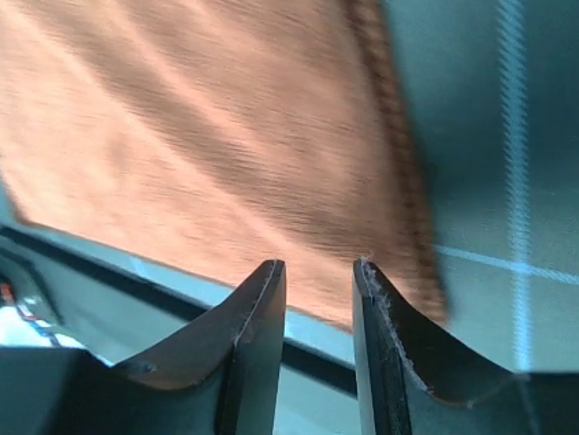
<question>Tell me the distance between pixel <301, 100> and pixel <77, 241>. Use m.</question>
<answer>0.250 meters</answer>
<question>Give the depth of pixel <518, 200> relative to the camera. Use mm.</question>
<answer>121 millimeters</answer>
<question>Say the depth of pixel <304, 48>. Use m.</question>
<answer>0.128 meters</answer>
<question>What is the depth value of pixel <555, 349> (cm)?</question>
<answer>14.0 centimeters</answer>
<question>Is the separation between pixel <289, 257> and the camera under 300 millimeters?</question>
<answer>yes</answer>
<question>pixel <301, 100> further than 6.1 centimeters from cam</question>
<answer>yes</answer>
